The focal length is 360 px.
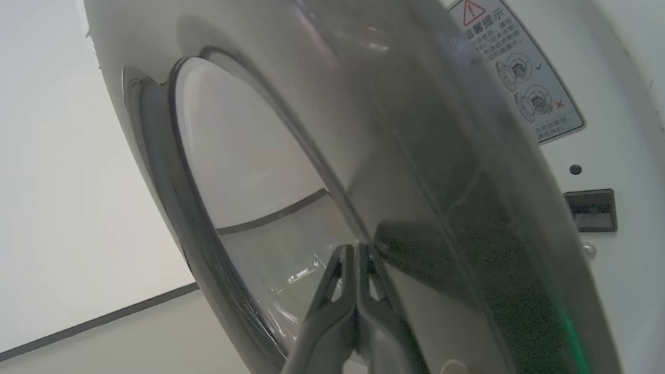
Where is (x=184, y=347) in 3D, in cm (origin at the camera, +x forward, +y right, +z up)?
(108.2, -45.3, -49.3)

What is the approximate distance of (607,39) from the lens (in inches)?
4.14

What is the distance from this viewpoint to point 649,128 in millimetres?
106

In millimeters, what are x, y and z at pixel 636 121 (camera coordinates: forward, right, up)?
(109, 97, 21)

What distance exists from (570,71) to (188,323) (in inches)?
53.16

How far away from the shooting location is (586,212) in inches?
5.52

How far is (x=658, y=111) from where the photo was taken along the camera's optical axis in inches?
4.04

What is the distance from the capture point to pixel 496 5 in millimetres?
127

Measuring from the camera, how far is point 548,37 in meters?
0.120

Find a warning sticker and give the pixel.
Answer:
(517, 64)

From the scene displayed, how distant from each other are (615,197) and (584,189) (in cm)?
1.1

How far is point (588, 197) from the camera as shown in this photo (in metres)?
0.137

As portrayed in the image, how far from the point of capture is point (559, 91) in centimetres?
12.7
